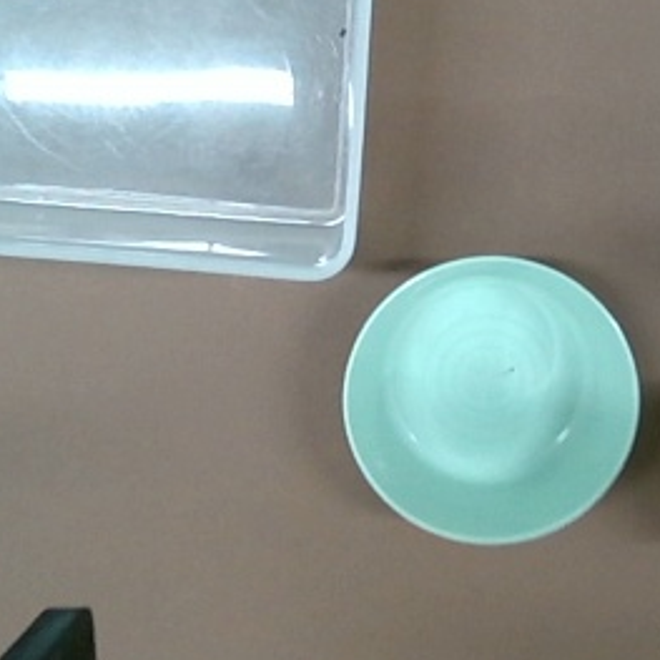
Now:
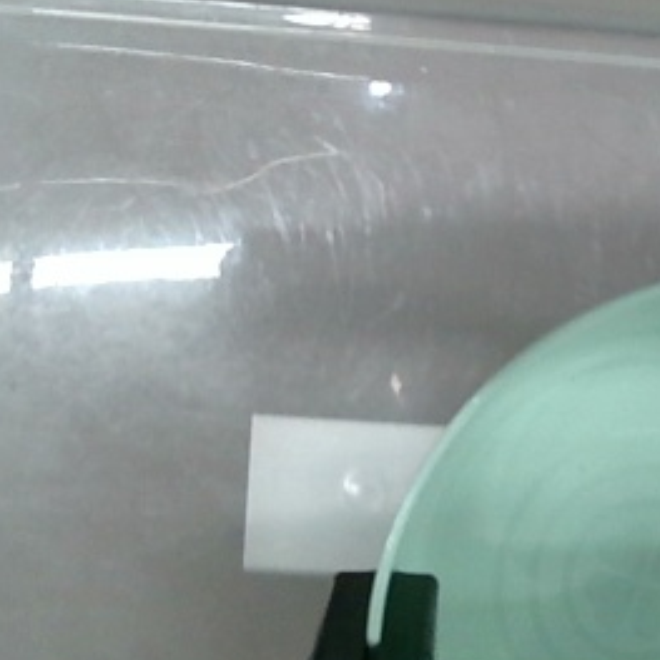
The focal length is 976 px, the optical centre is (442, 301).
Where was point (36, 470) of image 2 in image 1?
out of view
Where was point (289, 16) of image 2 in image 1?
out of view
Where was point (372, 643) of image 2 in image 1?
on the gripper
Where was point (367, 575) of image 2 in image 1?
on the gripper
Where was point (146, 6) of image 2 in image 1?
out of view
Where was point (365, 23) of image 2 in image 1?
out of view
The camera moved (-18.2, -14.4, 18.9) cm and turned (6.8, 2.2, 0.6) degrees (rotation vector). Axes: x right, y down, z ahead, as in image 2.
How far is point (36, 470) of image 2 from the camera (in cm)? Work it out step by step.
Match in image 1: out of view, so can't triangulate
Depth ≈ 22.3 cm
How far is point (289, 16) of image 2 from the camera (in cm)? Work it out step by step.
Match in image 1: out of view, so can't triangulate
Depth ≈ 22.2 cm
